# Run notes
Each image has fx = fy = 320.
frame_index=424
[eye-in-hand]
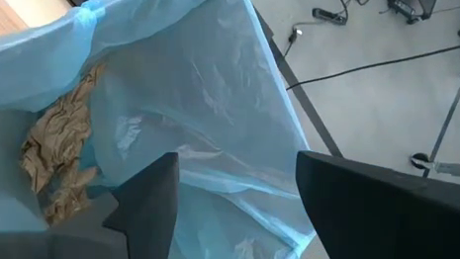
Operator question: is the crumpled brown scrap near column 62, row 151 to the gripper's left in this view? yes
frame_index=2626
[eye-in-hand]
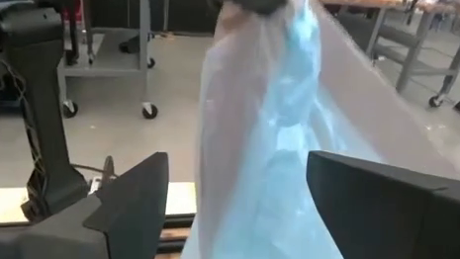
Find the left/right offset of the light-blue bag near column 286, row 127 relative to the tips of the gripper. right: 2.0 cm
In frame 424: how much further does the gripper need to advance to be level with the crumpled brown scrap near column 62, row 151 roughly 15.8 cm
